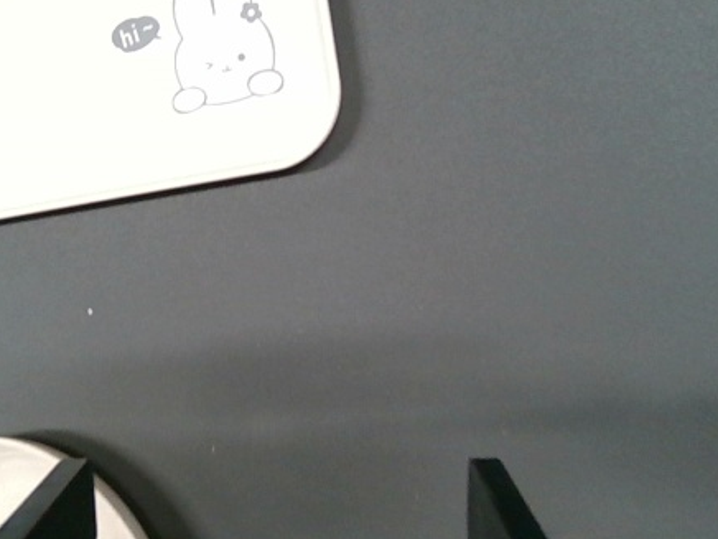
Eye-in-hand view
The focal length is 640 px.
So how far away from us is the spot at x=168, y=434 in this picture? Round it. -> 0.34 metres
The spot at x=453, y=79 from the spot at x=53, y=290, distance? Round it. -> 0.24 metres
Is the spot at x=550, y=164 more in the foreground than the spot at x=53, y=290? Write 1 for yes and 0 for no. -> 1
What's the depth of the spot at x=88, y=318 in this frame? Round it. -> 0.34 metres
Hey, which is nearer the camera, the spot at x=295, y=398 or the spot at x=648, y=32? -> the spot at x=648, y=32
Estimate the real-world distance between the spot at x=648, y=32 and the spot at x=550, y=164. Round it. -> 0.06 metres
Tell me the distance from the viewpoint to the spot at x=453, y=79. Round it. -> 0.28 metres
